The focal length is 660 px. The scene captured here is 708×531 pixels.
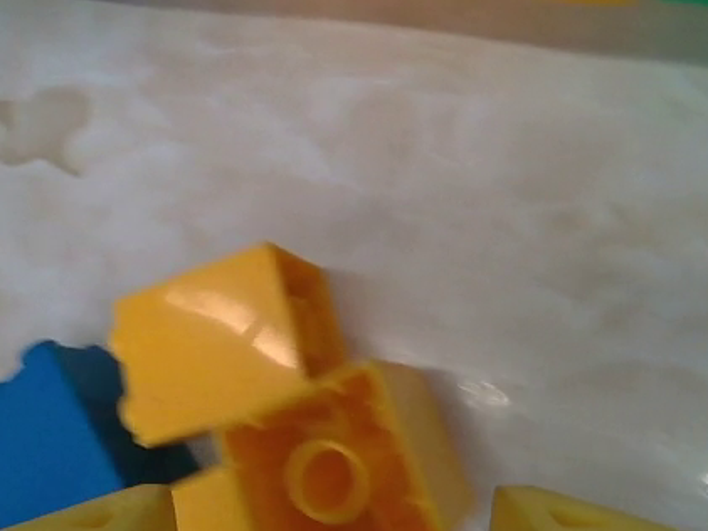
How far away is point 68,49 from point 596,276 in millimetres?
165

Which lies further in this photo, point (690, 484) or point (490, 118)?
point (490, 118)

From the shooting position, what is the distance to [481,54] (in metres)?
0.16

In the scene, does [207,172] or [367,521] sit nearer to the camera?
[367,521]

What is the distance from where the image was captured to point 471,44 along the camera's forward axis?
16.1 centimetres

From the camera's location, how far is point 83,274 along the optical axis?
18.2 cm

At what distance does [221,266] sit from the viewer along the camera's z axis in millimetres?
135

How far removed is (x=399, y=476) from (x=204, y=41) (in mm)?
133

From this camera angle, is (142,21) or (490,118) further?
(142,21)

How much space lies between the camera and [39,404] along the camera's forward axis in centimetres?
14.1

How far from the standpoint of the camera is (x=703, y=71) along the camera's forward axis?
0.472ft

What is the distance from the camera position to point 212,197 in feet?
0.57

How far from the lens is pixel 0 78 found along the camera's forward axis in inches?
8.07

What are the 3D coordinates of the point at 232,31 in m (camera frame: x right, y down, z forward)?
(-0.034, -0.065, 0.182)

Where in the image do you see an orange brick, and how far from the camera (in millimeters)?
[333, 479], 113 millimeters

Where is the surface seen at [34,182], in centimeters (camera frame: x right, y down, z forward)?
(-9.5, -2.5, 19.3)

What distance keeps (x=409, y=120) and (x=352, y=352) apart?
58 mm

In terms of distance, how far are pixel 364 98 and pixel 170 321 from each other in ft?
0.24
